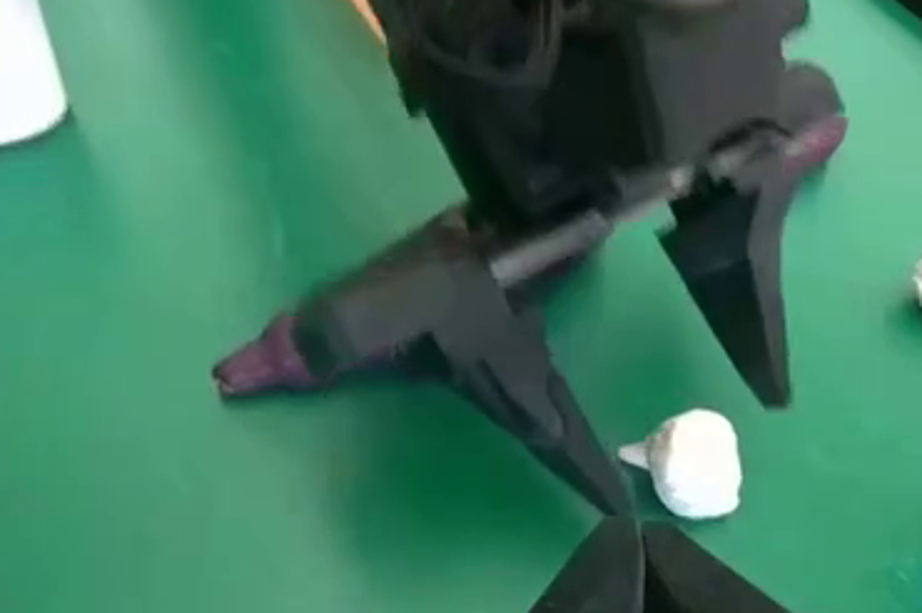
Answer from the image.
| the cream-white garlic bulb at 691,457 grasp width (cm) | 3 |
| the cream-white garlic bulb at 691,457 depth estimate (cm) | 26 |
